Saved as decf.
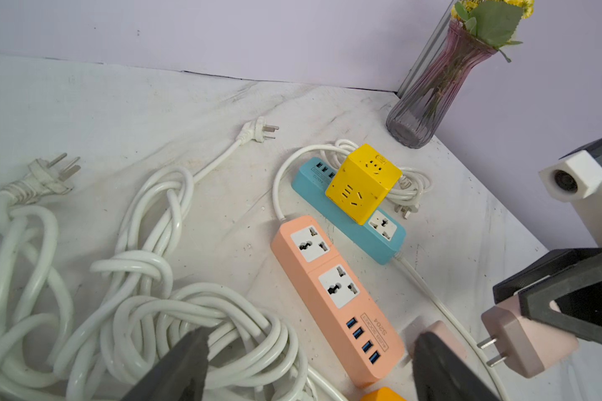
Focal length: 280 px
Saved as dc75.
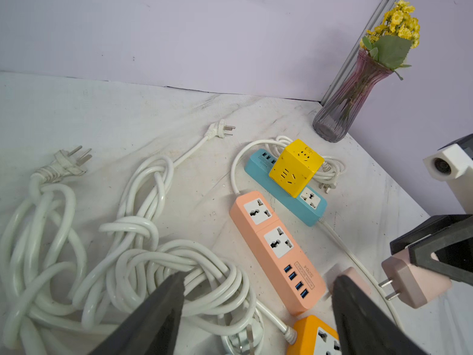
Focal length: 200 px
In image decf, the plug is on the left.
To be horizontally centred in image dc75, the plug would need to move right.
